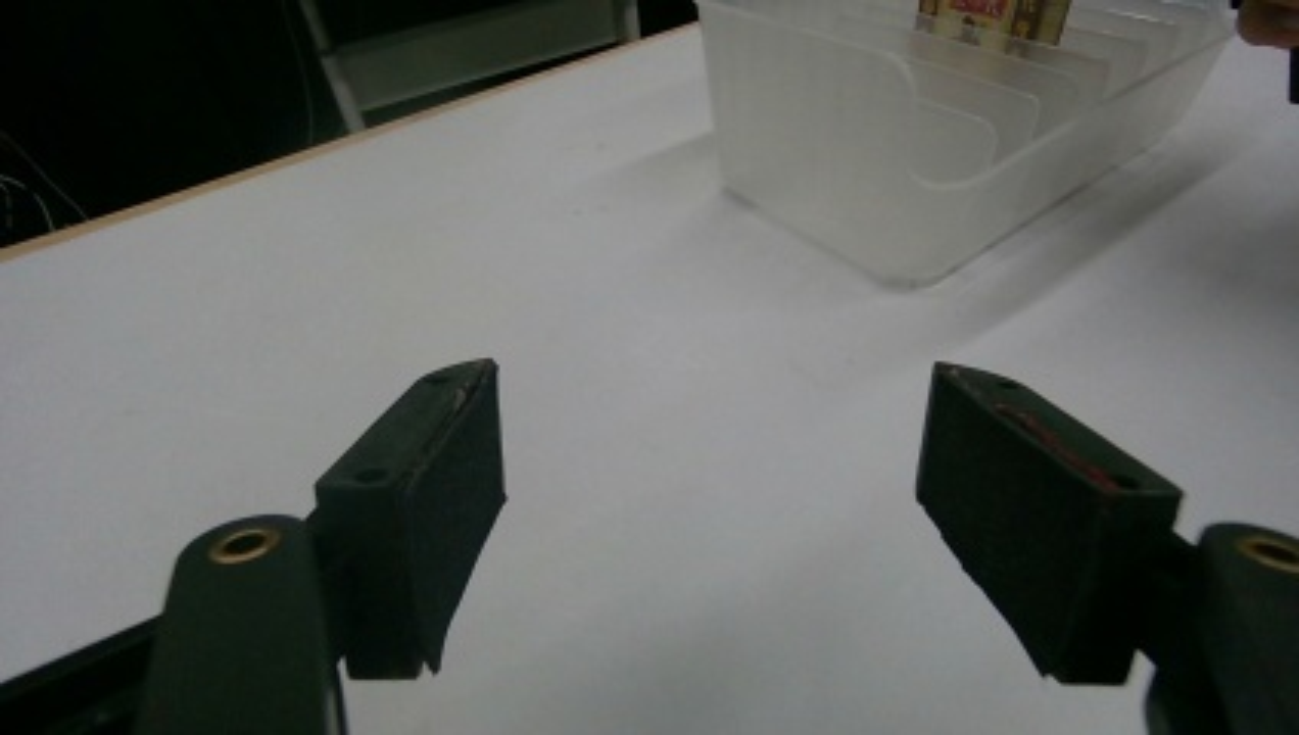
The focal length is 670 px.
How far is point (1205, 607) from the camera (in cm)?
6.0
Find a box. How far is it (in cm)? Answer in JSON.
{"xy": [908, 139], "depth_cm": 22.1}
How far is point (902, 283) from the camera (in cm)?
27.6
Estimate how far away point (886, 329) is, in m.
0.257
